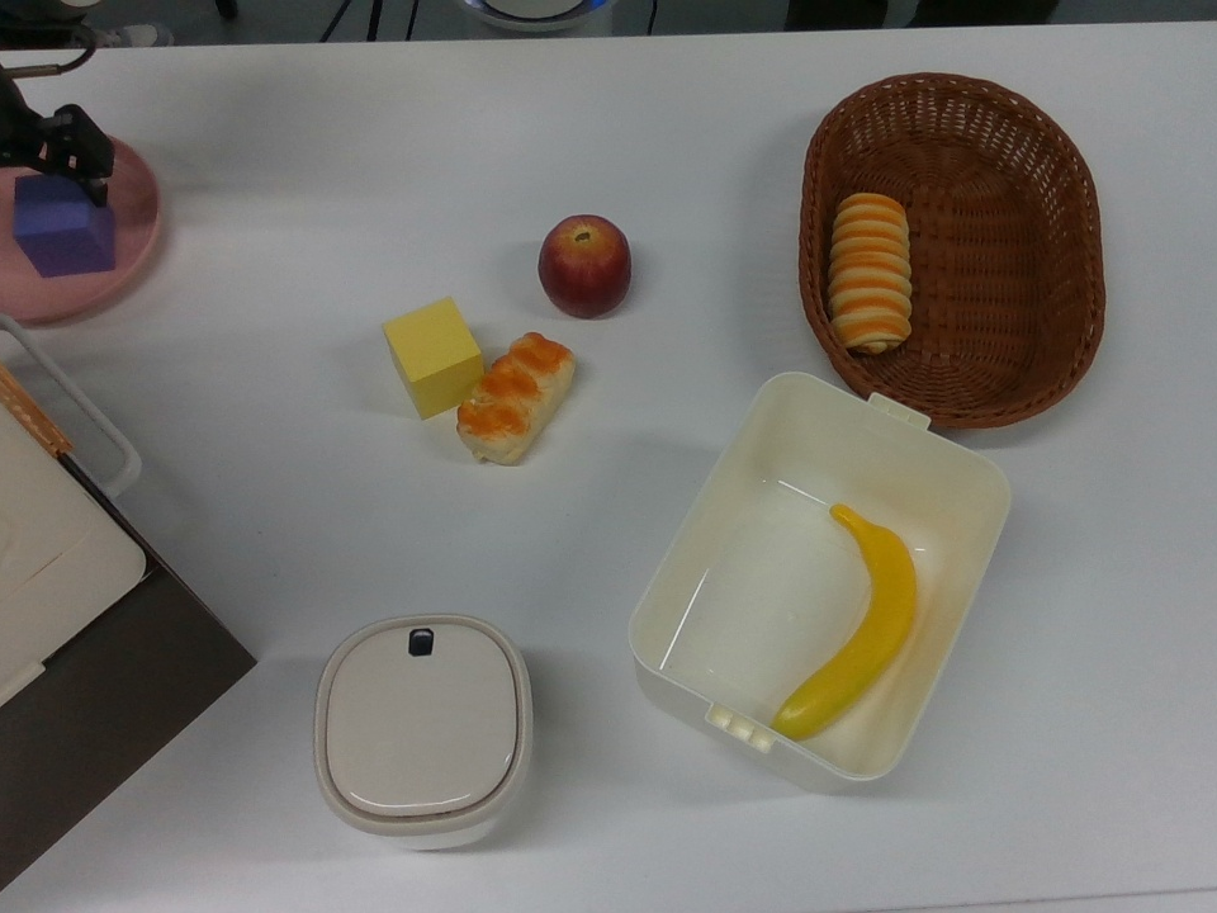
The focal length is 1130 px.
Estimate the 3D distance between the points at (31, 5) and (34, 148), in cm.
19.4
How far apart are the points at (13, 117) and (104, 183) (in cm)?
11.0
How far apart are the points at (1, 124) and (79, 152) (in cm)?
6.1
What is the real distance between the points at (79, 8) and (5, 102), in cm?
14.7
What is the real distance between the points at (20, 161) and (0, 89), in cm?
7.3
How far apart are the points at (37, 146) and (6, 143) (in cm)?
2.0
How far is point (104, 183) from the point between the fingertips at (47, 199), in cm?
5.7
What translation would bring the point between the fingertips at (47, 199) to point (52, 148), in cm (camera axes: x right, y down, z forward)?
3.3, -2.6, -5.8
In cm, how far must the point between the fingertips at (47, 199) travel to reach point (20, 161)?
8.3
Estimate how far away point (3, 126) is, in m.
0.807
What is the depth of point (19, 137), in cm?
83.7
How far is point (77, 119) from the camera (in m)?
0.845
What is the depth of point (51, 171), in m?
0.870
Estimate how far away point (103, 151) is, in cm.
88.7
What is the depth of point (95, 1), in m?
0.701
